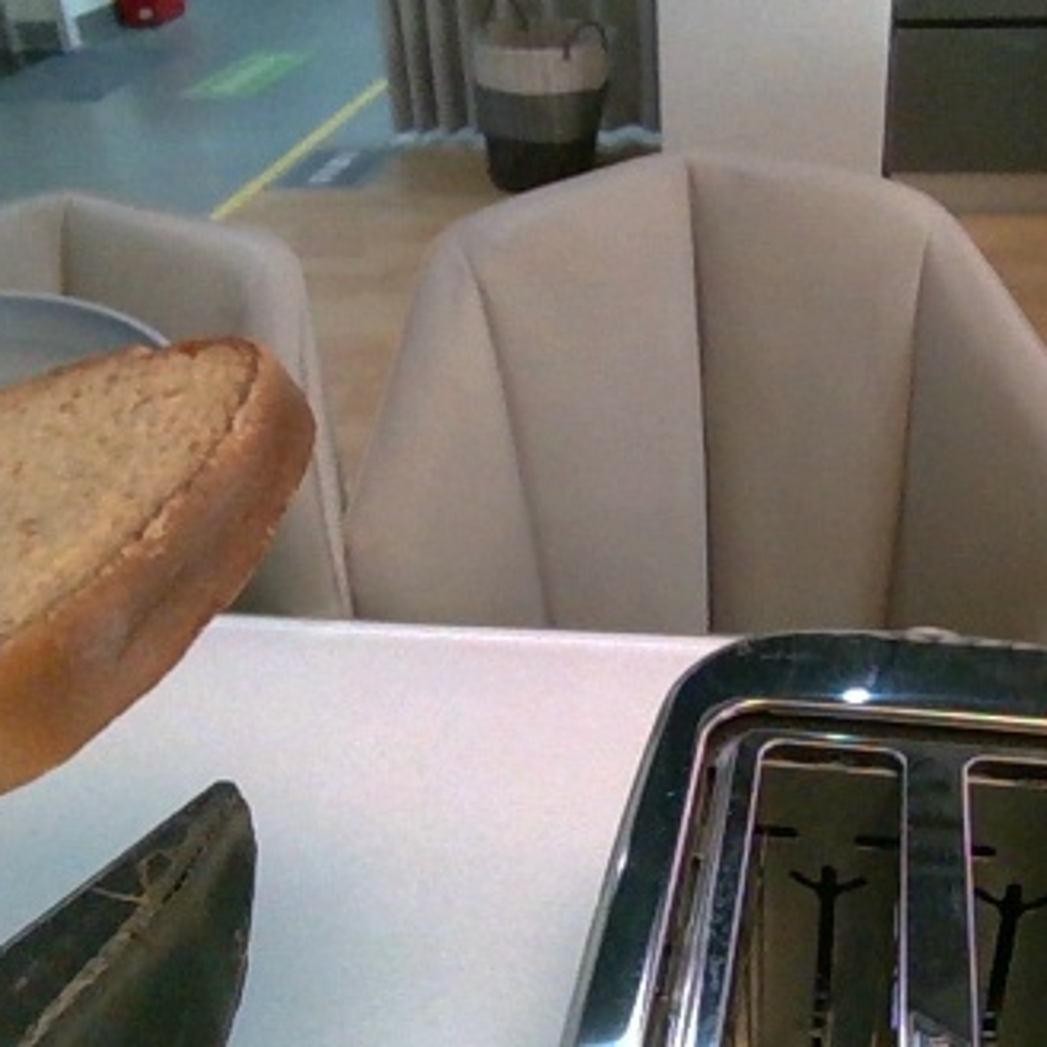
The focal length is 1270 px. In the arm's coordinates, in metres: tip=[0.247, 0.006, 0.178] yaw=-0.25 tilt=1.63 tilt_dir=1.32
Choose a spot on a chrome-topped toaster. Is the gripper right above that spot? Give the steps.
Chrome-topped toaster: pixel (921, 698)
Where the gripper would land: below the picture
Offset right in the picture ≈ 0.055 m
Offset up in the picture ≈ 0.211 m
Picture right, in the arm's axes = (cos(yaw), sin(yaw)) = (cos(-0.25), sin(-0.25)) = (0.969, -0.247)
Picture up, in the arm's axes = (-sin(yaw), cos(yaw)) = (0.247, 0.969)
Move = offset right × picture right + offset up × picture up = 0.055 × (0.969, -0.247) + 0.211 × (0.247, 0.969) = (0.105, 0.191) m
Target = tip + move = (0.247, 0.006) + (0.105, 0.191) = (0.352, 0.197) m
Distance to move = √(0.105² + 0.191²) = 0.218 m
Lined up (within 0.02 m)? 0.218 ≥ 0.02, so no
